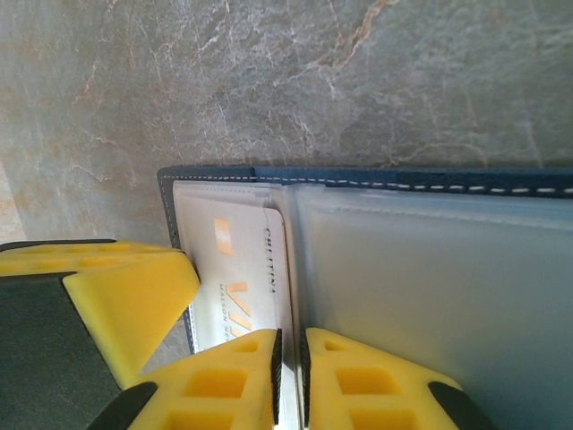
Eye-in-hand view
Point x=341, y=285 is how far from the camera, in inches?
Approximately 3.2 inches.
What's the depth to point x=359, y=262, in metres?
Depth: 0.076 metres.
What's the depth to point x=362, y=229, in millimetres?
I'd estimate 74 millimetres.
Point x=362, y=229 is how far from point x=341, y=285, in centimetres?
They're about 1.5 centimetres apart.
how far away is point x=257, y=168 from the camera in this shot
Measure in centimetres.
Estimated at 9.7 centimetres.
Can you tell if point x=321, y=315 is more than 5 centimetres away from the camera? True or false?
True
